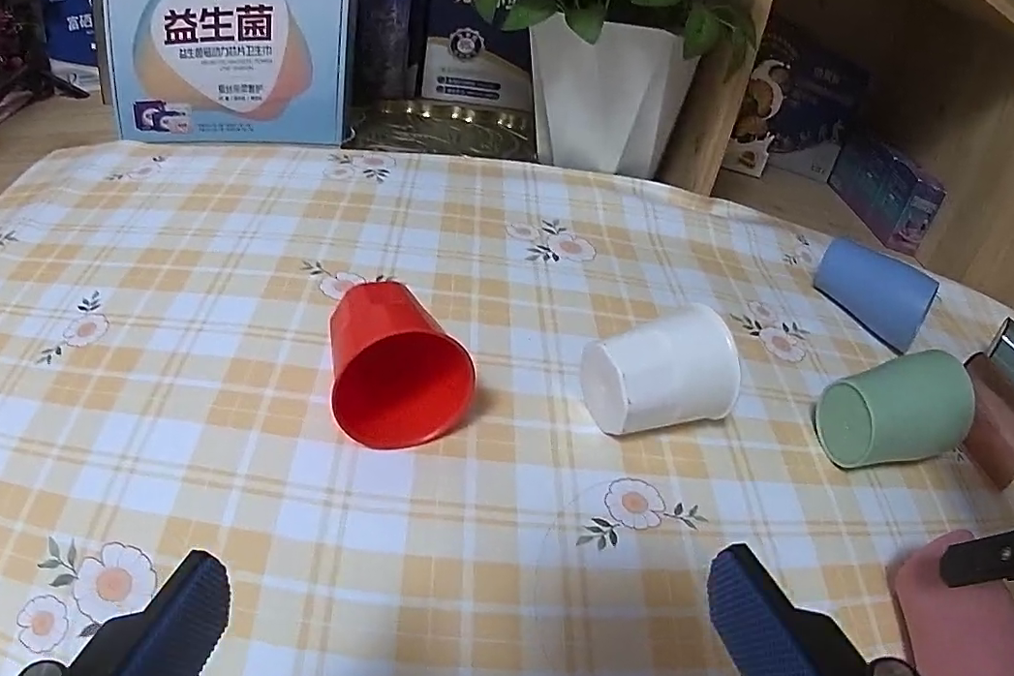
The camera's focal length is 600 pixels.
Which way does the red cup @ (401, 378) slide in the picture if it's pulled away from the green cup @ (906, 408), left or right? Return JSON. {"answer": "left"}
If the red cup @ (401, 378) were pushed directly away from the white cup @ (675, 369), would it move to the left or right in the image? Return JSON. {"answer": "left"}
